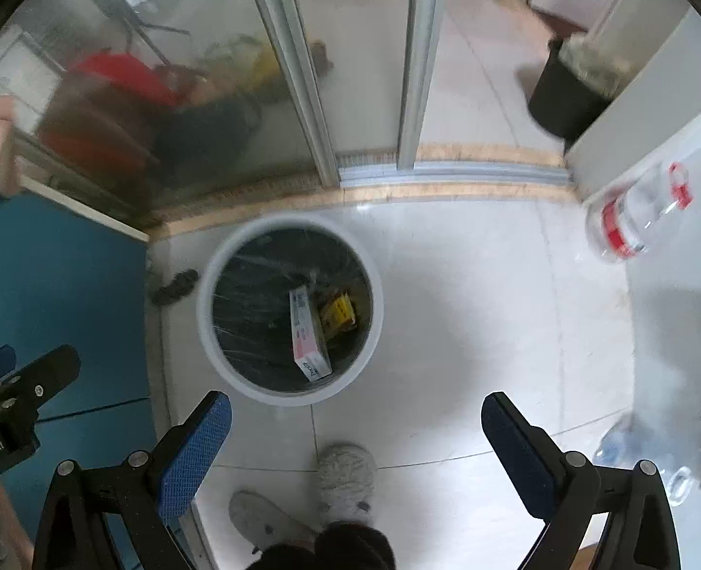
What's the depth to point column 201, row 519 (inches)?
19.7

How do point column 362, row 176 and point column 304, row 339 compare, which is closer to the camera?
point column 304, row 339

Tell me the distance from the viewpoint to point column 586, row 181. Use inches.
22.2

